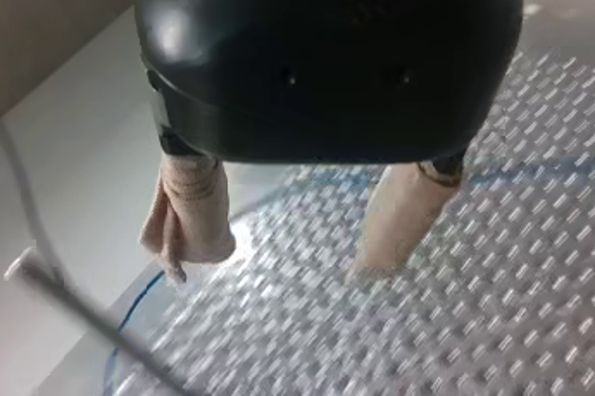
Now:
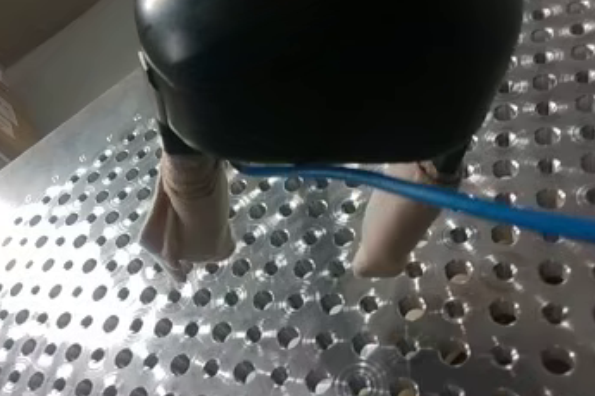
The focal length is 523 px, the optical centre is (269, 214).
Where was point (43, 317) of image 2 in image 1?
out of view
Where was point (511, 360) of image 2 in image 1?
out of view
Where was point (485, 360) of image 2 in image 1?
out of view
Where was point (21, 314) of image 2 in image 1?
out of view
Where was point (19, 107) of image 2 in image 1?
out of view
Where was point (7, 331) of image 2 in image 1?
out of view
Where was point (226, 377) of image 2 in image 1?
out of view
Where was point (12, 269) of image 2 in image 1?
out of view
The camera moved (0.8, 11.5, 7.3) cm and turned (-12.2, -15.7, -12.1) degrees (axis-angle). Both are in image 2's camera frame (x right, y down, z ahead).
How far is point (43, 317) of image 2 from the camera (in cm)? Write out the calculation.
Same point in image 1: out of view, so can't triangulate
Depth ≈ 24.6 cm
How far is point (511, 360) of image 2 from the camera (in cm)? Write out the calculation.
Same point in image 1: out of view, so can't triangulate
Depth ≈ 15.4 cm
